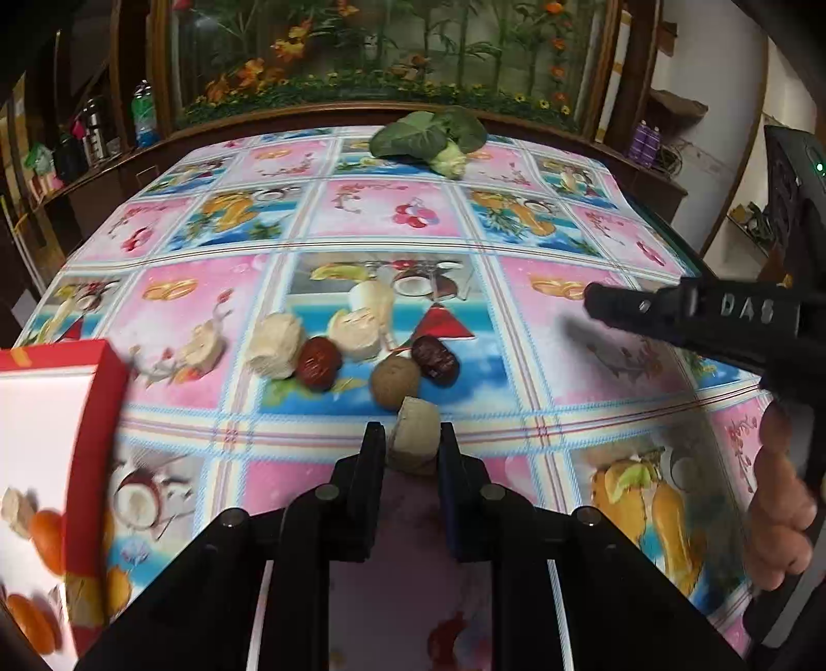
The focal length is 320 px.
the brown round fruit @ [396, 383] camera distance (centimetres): 13
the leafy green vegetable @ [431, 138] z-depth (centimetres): 30
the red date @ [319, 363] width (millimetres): 20
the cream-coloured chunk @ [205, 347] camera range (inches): 5
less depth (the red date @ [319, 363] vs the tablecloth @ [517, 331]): red date
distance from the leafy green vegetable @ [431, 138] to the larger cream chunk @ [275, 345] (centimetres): 30
